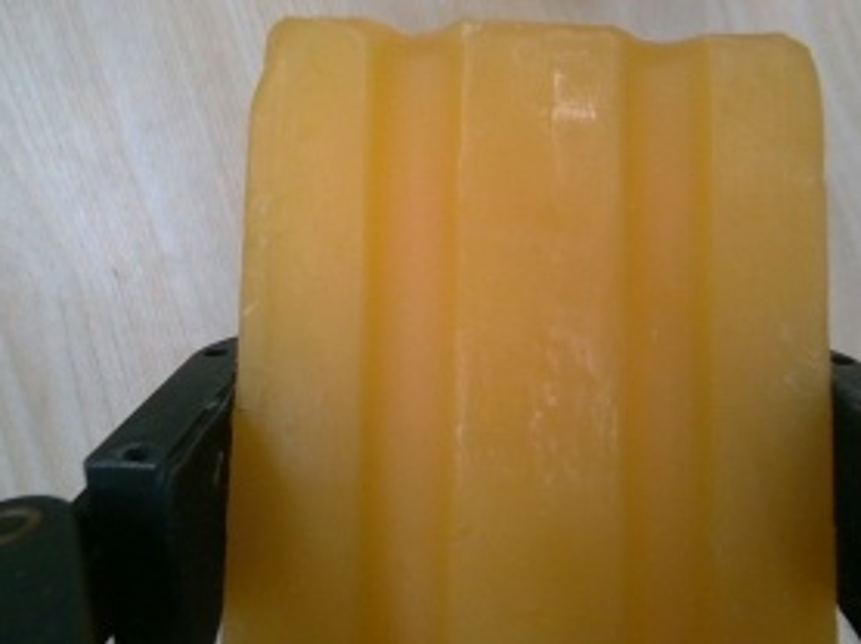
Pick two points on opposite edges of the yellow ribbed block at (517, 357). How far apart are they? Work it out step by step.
Actual size ≈ 6.7 cm
Edges: (243, 357), (828, 357)
Size in pixels = 828 − 243 = 585 px
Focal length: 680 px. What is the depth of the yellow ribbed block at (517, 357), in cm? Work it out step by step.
Depth = focal length × actual size ÷ size in pixels = 680 × 6.7 ÷ 585 = 7.8 cm
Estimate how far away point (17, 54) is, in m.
0.163
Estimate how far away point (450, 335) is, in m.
0.074
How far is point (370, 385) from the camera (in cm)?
7.6
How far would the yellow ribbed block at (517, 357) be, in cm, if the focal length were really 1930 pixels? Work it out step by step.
Depth = focal length × actual size ÷ size in pixels = 1930 × 6.7 ÷ 585 = 22.1 cm
